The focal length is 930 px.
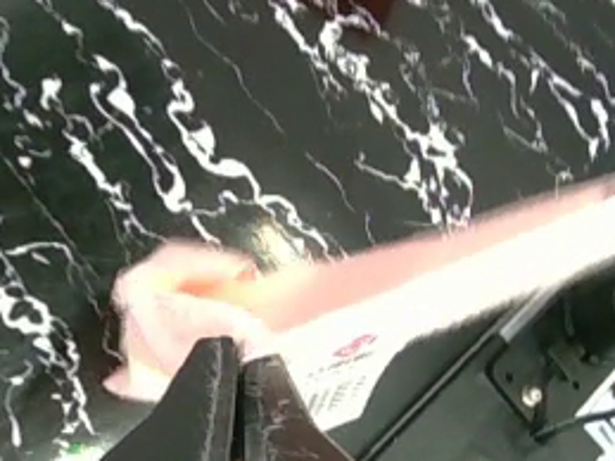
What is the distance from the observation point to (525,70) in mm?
770

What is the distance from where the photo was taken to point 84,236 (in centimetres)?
59.2

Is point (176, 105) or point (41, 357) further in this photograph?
point (176, 105)

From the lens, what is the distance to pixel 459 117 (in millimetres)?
731

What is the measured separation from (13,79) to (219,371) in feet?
1.731

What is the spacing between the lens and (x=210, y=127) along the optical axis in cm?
64.7

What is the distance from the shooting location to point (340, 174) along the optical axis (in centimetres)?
67.6

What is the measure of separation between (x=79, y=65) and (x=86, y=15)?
39mm

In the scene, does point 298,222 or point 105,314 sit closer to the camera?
point 105,314

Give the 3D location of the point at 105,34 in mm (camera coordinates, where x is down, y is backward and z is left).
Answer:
(-136, -637, 141)

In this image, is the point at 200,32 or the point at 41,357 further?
the point at 200,32

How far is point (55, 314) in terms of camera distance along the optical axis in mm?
571

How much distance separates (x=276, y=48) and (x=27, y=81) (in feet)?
0.605

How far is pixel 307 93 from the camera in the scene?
2.245 feet

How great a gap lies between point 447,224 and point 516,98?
0.133 m

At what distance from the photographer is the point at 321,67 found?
696 mm

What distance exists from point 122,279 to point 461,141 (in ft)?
0.952

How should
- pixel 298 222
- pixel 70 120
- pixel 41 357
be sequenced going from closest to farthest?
pixel 41 357 < pixel 70 120 < pixel 298 222

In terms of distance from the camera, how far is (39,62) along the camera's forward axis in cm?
61.2

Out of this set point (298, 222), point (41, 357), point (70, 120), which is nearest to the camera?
point (41, 357)

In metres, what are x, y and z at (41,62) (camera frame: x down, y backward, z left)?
(-0.112, -0.613, 0.179)

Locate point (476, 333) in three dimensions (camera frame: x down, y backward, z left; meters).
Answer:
(0.076, -0.686, -0.122)

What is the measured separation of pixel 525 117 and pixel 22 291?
0.420m
